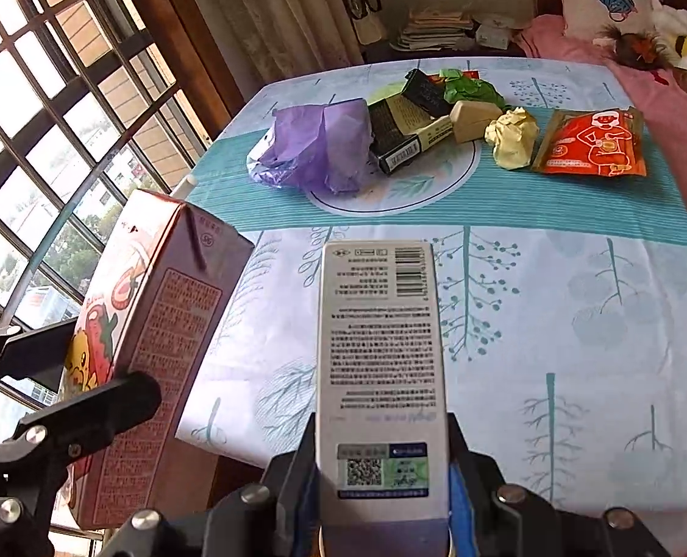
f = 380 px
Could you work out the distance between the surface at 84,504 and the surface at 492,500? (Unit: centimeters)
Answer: ~14.1 cm
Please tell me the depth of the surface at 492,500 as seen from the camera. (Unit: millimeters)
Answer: ~67 mm
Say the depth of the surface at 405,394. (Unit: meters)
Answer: ~0.093 m
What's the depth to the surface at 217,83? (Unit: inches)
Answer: ~33.2 in
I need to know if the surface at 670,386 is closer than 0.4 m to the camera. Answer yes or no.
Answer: yes
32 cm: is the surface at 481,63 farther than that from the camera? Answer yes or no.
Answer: yes
